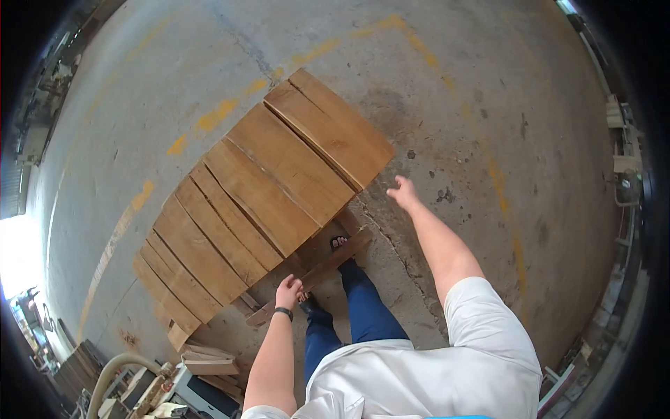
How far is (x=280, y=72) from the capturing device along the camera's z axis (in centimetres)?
114.5

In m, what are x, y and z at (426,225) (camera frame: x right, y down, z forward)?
(0.243, 0.013, 0.499)

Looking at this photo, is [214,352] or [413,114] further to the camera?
[214,352]

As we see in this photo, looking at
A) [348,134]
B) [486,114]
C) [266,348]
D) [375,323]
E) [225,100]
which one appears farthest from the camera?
[486,114]

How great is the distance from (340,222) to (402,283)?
2.121ft

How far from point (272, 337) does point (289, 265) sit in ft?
2.70

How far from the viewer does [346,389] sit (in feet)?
0.93

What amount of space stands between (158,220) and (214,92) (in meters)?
0.95

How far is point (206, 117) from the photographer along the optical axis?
114.3cm

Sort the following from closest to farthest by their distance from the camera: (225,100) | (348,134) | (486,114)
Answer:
(348,134)
(225,100)
(486,114)

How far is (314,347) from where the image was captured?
0.77 m

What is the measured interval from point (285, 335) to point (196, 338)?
1500 millimetres

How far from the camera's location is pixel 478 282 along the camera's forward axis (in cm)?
27.5

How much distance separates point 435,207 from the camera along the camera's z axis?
4.250 feet

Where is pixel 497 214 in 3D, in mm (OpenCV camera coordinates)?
(1406, -53, 1385)

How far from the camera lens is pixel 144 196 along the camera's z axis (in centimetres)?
116.8

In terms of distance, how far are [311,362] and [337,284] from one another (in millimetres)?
579

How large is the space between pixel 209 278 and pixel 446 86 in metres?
1.95

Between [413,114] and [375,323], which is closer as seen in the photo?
[375,323]

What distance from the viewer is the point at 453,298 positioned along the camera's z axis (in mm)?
299

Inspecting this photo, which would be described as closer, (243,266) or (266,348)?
(266,348)

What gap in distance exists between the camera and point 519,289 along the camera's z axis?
1.61m

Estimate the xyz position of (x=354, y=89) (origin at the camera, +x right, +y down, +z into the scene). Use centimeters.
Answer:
(16.6, -83.3, 117.3)
